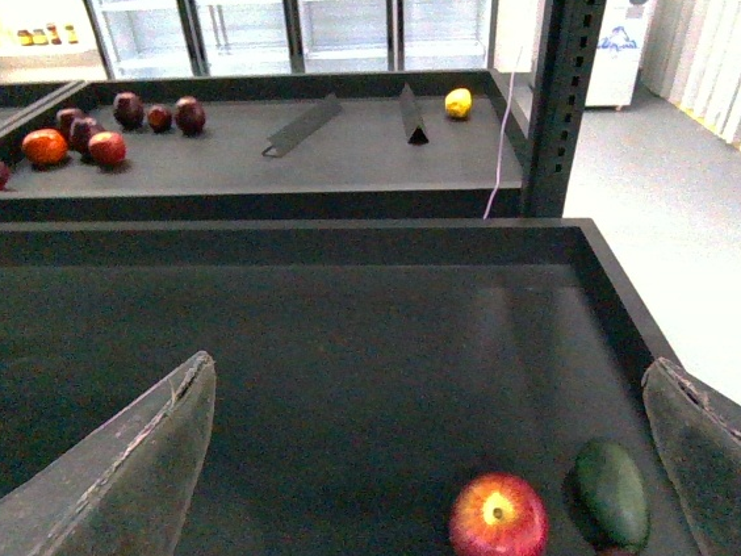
- Figure out if the end effector must move up or down in its own image frame to point at the green fruit at column 610, row 493.
= down
- How far would my fingertips travel in a straight line to get to the apple at column 498, row 521? (Unit: mm) No need to be exact. Leave out the unit.
= 374
- how far till the fingertips are even with the green fruit at column 610, row 493
(Unit: mm) No need to be exact. Leave out the unit.
= 214
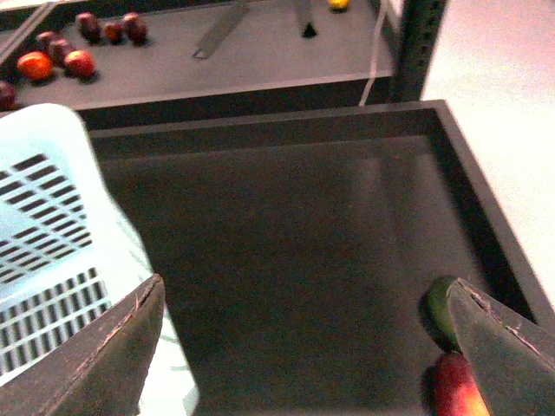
- Figure out if the end effector must move up or down in its own image frame to point at the green fruit at column 438, row 313.
= down
- how far till the fingertips are even with the green fruit at column 438, row 313
(Unit: mm) No need to be exact. Leave out the unit.
= 260
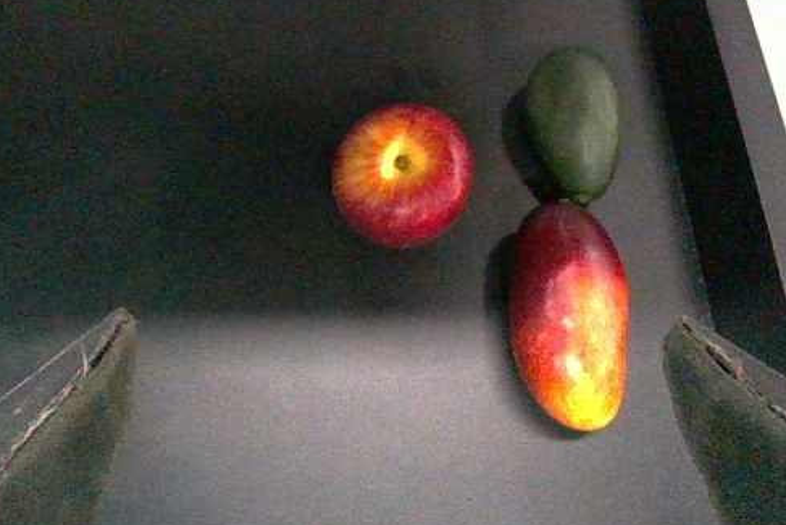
- how far till the fingertips are even with the red-yellow fruit at column 567, row 315
(Unit: mm) No need to be exact. Leave out the unit.
= 184
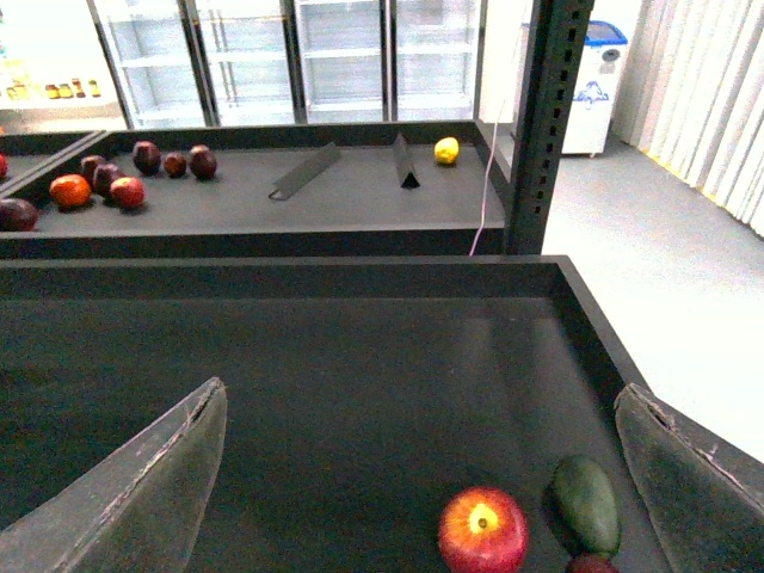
- how far till the fingertips are even with the green fruit at column 585, row 500
(Unit: mm) No need to be exact. Leave out the unit.
= 219
